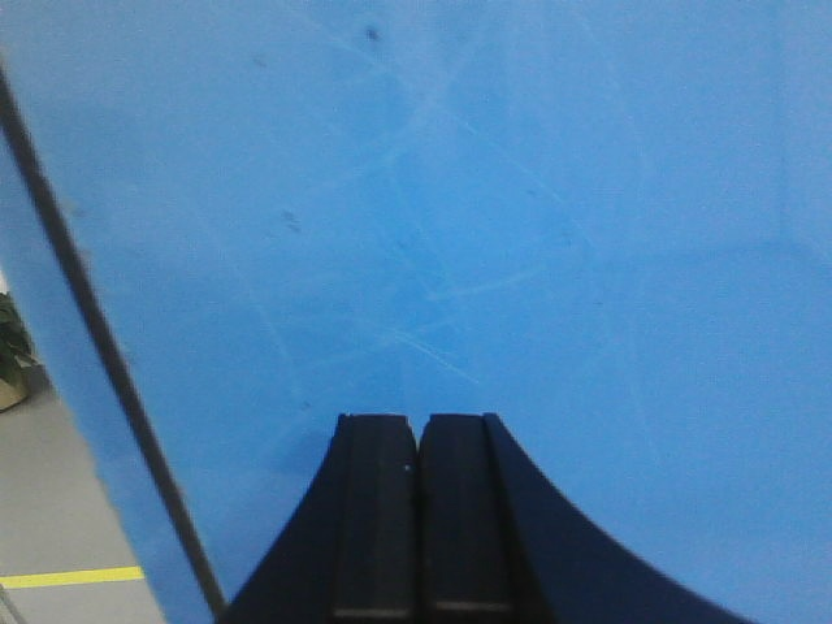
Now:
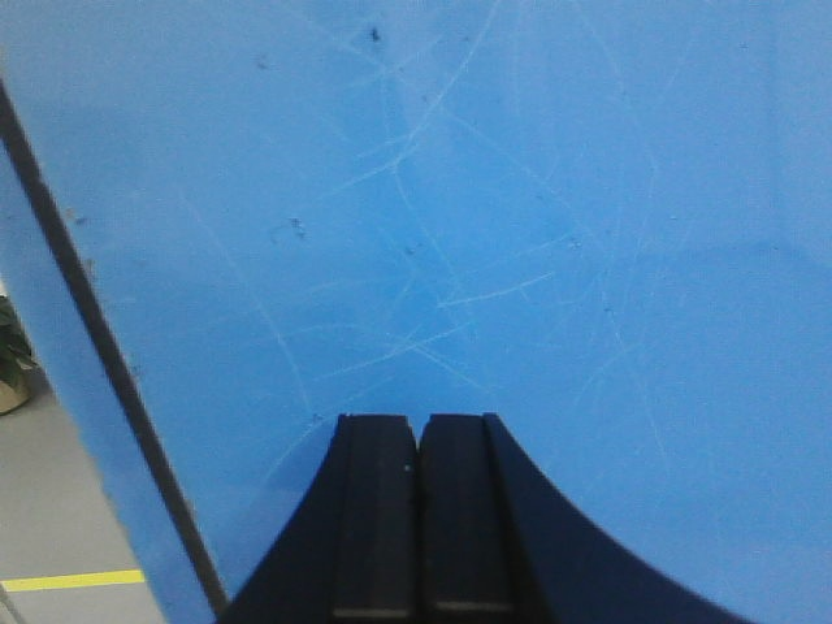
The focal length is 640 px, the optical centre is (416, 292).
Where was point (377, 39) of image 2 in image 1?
[375, 38]
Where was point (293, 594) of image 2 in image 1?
on the gripper
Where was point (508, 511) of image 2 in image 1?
on the gripper
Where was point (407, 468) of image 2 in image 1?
on the gripper
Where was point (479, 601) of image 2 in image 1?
on the gripper
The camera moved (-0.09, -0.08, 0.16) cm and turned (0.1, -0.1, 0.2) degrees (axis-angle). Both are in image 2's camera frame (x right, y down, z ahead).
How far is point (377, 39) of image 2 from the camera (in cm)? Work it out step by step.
In image 1: (375, 38)
Lens distortion: small
Without the rotation = (375, 38) rotated by (-0.1, 0.1, -0.2) degrees = (375, 39)
Parallax in x = 375 - 377 = -2 px, too small to triangulate
Estimated depth: about 12.1 cm
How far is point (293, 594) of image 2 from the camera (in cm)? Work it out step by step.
In image 1: it moves with the camera, so can't triangulate
Estimated depth: about 7.0 cm
